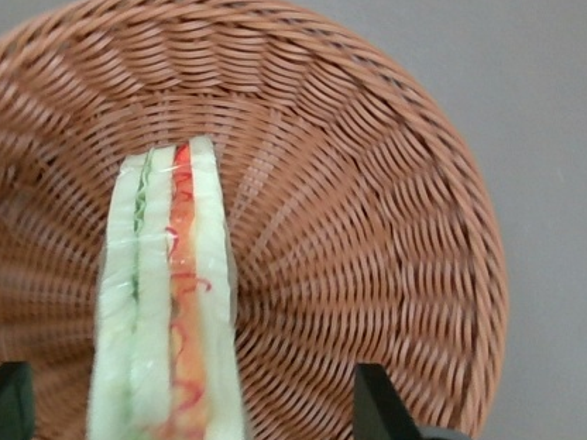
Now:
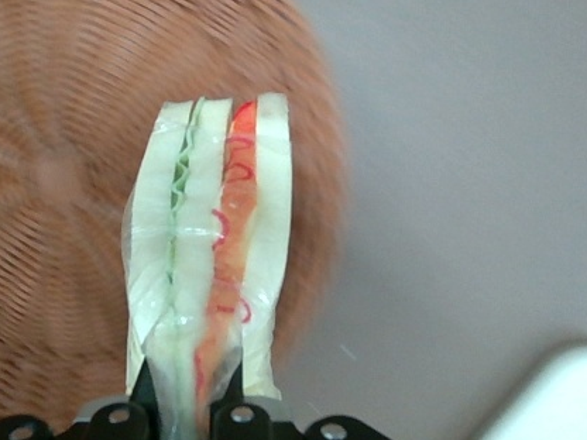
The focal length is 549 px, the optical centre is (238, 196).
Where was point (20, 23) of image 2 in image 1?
[143, 145]
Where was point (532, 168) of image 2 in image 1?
out of view
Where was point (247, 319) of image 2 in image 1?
moved
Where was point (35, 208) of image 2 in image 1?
hidden
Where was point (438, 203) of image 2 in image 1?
[562, 300]
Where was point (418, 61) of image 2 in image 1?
[536, 162]
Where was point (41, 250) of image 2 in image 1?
hidden
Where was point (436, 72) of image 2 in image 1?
[554, 172]
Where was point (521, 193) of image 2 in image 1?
out of view
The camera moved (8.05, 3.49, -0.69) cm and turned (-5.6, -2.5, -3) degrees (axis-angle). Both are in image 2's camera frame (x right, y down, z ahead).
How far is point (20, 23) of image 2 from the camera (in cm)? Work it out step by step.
Same point in image 1: (143, 145)
Lens distortion: small
With the camera's turn undone = (143, 145) rotated by (5.6, 2.5, 3) degrees = (171, 86)
Parallax in x = 171 - 20 = 151 px
Pixels from centre = 171 - 238 = -67 px
Depth = (focal length * move right - pixels from centre * move ahead) / parallax = (549 * 8.05 - (-67) * (-0.69)) / 151 = (4419.45 - 46.23) / 151 = 4373.22 / 151 = 29.0 cm
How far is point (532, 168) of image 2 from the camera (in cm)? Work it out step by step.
Same point in image 1: out of view, so can't triangulate
Depth ~ 30.5 cm
